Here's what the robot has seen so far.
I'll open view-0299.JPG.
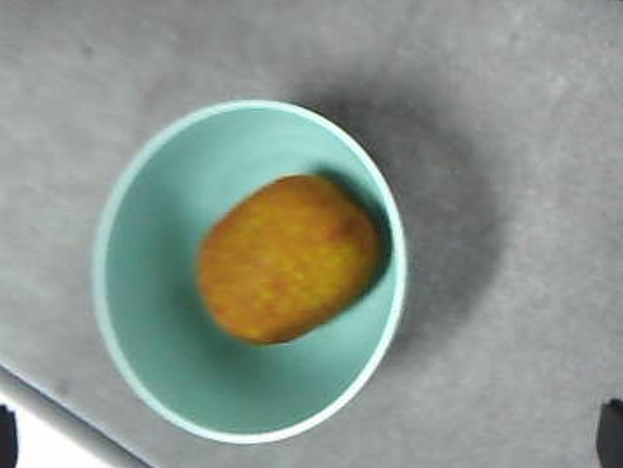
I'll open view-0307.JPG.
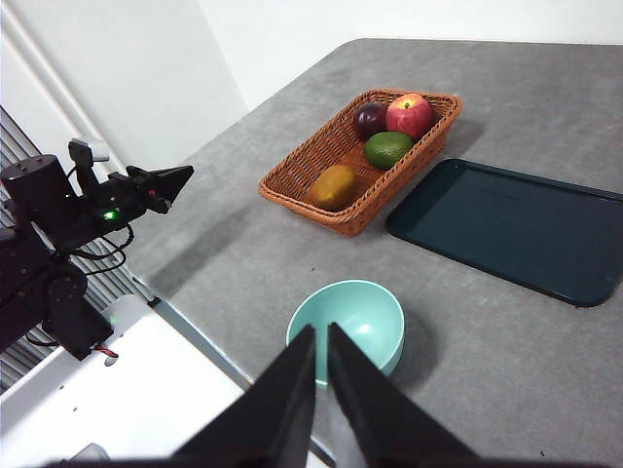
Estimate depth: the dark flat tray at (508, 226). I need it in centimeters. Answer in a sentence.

The depth is 52.1 cm.

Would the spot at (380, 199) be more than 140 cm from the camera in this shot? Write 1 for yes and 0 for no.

0

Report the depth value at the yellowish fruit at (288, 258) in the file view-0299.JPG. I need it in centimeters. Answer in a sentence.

I'd estimate 27.9 cm.

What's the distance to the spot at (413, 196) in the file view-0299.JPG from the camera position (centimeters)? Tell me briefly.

Maybe 31.1 cm.

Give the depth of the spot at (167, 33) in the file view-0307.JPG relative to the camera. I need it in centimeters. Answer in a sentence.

I'd say 143.0 cm.

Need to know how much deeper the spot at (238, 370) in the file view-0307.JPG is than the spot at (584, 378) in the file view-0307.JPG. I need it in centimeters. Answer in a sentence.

That's about 12.5 cm.

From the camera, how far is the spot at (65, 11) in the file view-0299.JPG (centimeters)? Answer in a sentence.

I'd say 37.9 cm.

